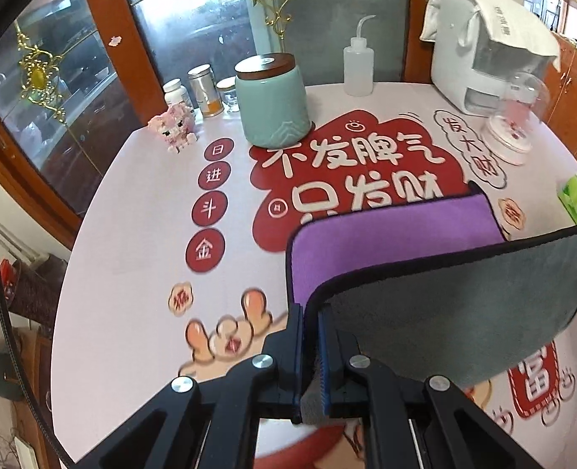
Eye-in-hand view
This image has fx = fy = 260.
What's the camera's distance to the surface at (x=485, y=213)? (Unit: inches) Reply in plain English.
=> In camera coordinates, the surface at (x=485, y=213) has a depth of 10.8 in.
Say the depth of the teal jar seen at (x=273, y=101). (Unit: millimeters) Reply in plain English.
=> The range from the camera to the teal jar seen at (x=273, y=101) is 328 mm.
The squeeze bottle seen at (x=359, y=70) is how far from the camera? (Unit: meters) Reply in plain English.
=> The squeeze bottle seen at (x=359, y=70) is at a depth of 0.427 m.
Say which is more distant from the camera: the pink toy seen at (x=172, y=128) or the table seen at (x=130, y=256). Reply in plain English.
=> Comparing the pink toy seen at (x=172, y=128) with the table seen at (x=130, y=256), the object at greater depth is the pink toy.
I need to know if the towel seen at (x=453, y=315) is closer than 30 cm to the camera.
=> Yes
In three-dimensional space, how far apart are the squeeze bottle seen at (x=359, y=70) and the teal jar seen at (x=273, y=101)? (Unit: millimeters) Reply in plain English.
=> Between the squeeze bottle seen at (x=359, y=70) and the teal jar seen at (x=273, y=101), the distance is 237 mm.
